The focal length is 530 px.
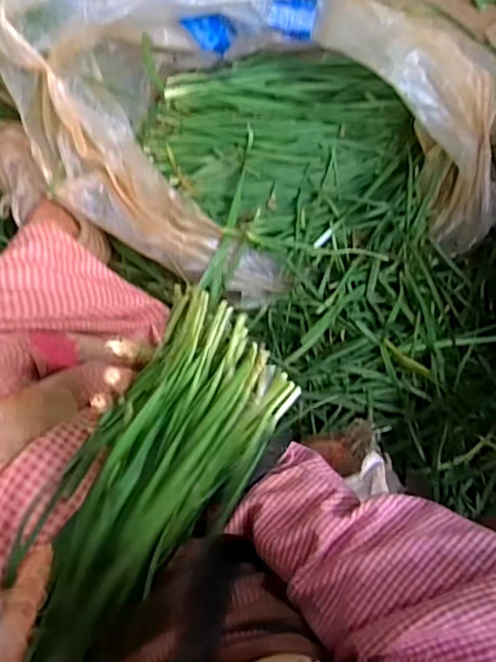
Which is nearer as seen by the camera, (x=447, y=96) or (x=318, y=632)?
(x=318, y=632)

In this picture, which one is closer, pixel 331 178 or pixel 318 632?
pixel 318 632

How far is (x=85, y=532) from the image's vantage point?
1.275 ft

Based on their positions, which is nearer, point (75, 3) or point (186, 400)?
point (186, 400)

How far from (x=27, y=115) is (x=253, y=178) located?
0.294m

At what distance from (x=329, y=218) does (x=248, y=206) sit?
0.112 metres

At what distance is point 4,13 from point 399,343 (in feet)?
1.887

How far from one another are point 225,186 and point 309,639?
0.565 meters

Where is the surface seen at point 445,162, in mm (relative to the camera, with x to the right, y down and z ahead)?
(265, -226, 724)

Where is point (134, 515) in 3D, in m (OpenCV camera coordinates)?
(-0.082, 0.133, 0.383)

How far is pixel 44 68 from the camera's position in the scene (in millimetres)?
588

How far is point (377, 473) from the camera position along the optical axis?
488mm

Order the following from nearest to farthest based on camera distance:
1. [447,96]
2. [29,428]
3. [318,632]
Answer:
[318,632] → [29,428] → [447,96]

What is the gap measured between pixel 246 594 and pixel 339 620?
83 millimetres

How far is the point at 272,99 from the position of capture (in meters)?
0.791

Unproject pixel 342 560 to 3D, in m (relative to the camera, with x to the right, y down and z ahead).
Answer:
(0.060, 0.146, 0.341)

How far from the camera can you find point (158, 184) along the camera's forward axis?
0.674 m

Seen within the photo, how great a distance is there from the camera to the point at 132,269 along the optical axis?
31.17 inches

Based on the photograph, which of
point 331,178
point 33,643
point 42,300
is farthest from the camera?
point 331,178

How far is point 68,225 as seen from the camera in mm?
732

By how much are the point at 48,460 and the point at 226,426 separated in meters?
0.169

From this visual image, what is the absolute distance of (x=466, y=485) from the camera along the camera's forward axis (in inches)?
27.19

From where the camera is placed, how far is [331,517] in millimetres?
356
